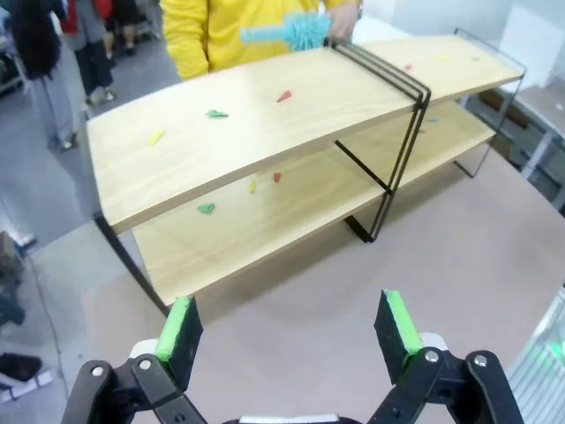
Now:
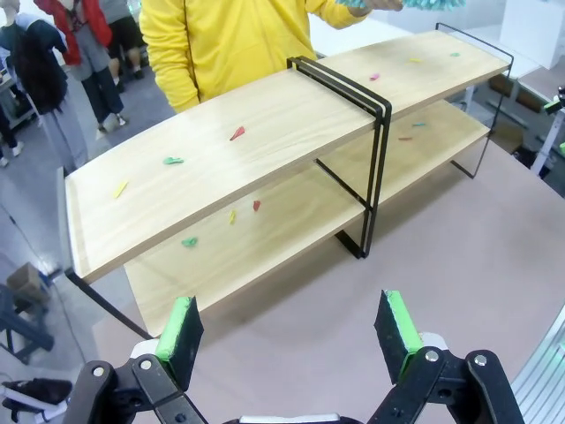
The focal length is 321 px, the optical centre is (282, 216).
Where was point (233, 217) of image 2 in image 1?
[253, 187]
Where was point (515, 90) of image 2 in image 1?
[504, 105]
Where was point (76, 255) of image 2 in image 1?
[104, 201]
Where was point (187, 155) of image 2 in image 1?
[232, 110]
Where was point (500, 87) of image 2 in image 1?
[491, 101]
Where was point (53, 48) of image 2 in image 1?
[52, 12]
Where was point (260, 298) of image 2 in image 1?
[267, 274]
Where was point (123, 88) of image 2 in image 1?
[114, 63]
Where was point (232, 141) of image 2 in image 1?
[279, 103]
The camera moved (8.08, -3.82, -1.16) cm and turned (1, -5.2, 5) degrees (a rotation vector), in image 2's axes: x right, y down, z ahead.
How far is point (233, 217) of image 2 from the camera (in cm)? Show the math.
Same point in image 1: (253, 187)
Lens distortion: small
Without the rotation = (253, 187) rotated by (-1, 5.2, -5) degrees = (280, 194)
Shift in x = 280 − 233 = 47 px
Pixels from centre = 280 − 282 = -2 px
Depth = (focal length × move right − pixels from centre × move ahead) ÷ shift = (321 × 8.08 − (-2) × (-1.16)) ÷ 47 = (2593.68 − 2.32) ÷ 47 = 2591.36 ÷ 47 = 55.1 cm
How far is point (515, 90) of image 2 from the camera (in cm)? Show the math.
Same point in image 1: (504, 105)
Lens distortion: too large to triangulate
Estimated depth ≈ 211.2 cm
